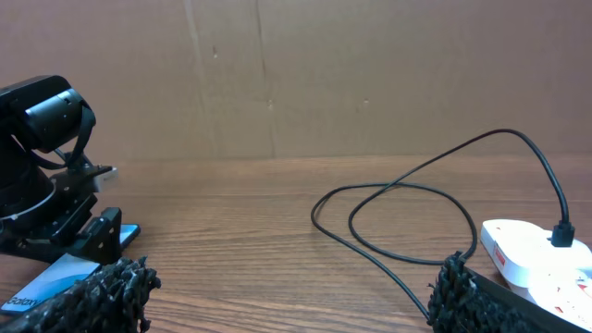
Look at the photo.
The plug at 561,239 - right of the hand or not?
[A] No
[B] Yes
B
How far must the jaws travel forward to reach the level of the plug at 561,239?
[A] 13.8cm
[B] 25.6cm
A
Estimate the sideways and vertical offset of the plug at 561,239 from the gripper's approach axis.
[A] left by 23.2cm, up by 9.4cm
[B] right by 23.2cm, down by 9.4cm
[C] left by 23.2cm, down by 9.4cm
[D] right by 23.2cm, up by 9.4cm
B
